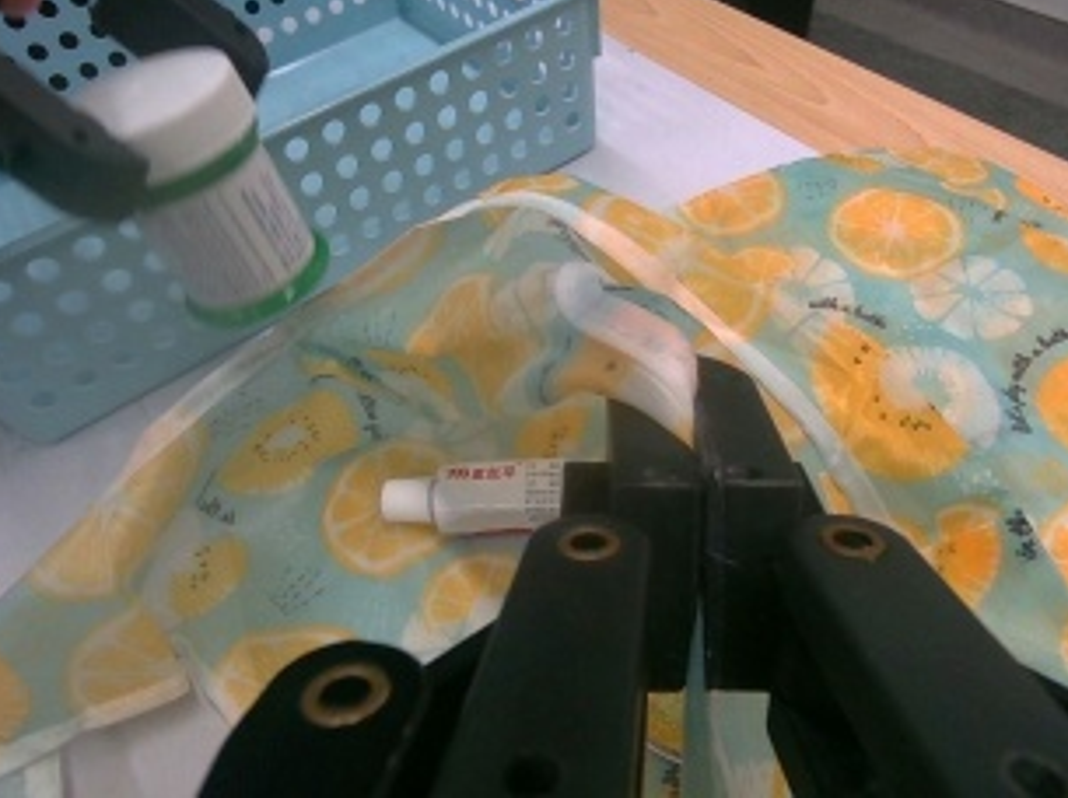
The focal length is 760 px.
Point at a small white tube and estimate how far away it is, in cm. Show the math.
Pixel: (477, 491)
Endpoints: (471, 462), (475, 532)
Size in pixels = √((475 − 471)² + (532 − 462)²) = 70 px
Actual size ≈ 2.1 cm
Distance = focal length × actual size / size in pixels = 760 × 2.1 / 70 = 22.8 cm
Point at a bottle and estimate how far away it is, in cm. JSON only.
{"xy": [218, 176], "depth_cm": 16.7}
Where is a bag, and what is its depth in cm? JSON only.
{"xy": [989, 309], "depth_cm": 27.5}
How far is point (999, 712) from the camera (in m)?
0.051
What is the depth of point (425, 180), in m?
0.312
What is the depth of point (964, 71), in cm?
146.0
